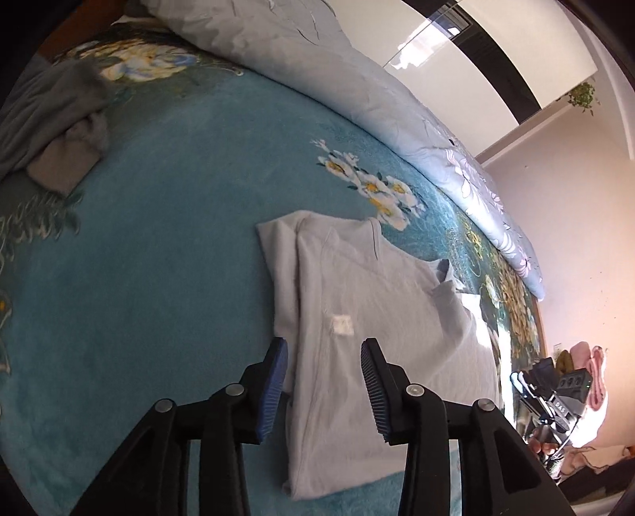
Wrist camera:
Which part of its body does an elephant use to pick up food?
An elephant picks up food with its trunk.
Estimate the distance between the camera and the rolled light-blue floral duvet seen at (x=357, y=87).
38.8cm or so.
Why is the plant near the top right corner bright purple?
It isn't purple; it's green.
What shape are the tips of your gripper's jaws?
They are narrow and wedge-like, tapering toward the top.
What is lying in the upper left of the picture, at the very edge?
A crumpled dark grey garment.
